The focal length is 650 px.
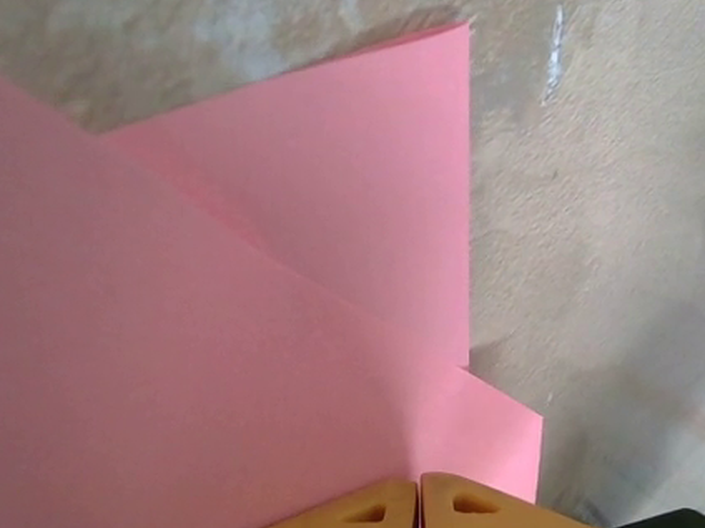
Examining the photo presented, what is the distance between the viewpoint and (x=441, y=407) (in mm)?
96

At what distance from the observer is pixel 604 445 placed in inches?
6.31

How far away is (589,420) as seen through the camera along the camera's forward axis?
14.5cm

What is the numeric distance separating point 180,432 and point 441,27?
0.161ft

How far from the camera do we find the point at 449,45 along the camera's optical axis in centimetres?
7.0

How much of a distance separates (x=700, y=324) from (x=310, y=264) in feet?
0.513

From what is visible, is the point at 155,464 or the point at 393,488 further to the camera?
the point at 393,488

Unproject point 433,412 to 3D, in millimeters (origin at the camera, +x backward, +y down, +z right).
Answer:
(-94, 22, 12)

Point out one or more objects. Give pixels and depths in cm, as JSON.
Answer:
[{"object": "layered paper", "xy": [216, 354], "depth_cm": 6.4}]

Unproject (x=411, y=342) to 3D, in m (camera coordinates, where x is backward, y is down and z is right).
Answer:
(-0.086, 0.011, 0.008)

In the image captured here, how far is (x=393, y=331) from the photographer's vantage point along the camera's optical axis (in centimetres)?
8.3

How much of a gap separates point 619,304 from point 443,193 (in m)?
0.072

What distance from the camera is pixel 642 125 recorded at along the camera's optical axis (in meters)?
0.108

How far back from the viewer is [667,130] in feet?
0.380

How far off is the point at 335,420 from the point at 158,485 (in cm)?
2.2

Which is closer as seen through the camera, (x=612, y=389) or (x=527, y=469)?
(x=527, y=469)

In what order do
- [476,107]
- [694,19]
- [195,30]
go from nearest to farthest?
1. [195,30]
2. [476,107]
3. [694,19]

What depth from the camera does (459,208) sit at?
0.082 m
